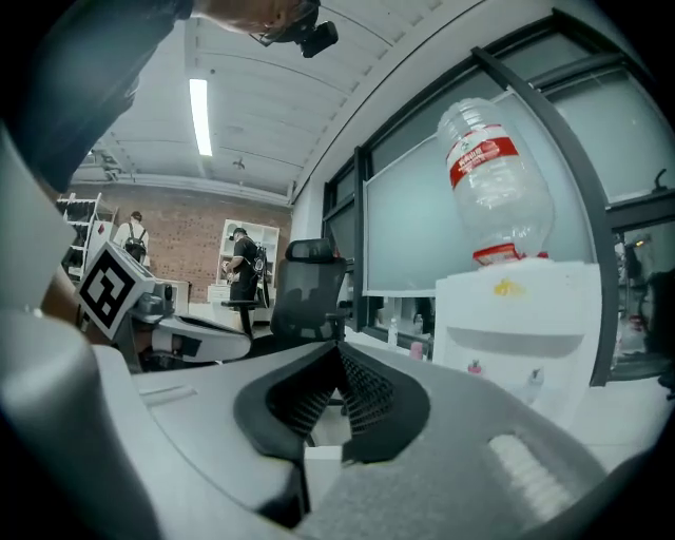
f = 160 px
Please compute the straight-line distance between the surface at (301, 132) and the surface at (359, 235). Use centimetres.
about 165.6 cm
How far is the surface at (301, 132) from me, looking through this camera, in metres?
about 1.750 m
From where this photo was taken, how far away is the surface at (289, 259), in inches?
about 44.7 in
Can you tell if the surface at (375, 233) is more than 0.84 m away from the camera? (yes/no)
yes
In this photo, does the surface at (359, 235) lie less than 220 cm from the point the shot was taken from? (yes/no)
yes
